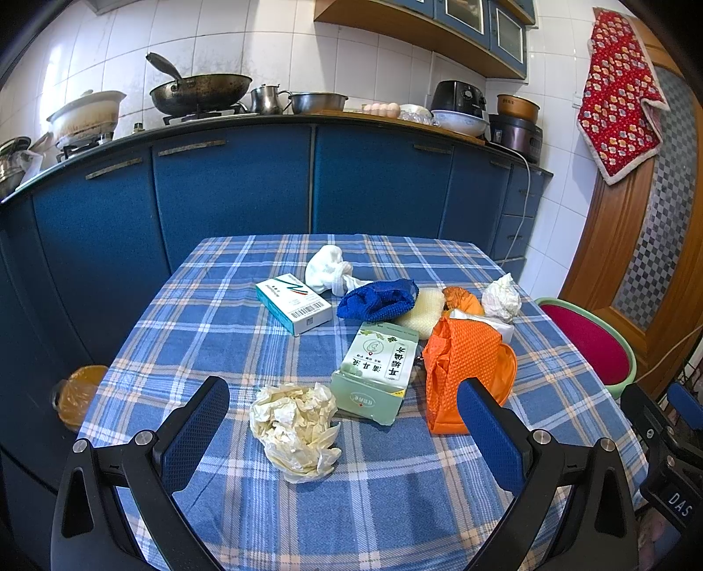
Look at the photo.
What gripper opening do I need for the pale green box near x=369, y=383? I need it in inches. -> Around 2.2 in.
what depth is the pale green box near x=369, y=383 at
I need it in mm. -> Around 198 mm.
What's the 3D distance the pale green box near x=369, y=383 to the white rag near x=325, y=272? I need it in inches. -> Around 6.2 in.
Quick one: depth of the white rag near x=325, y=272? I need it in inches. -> Around 12.4 in.
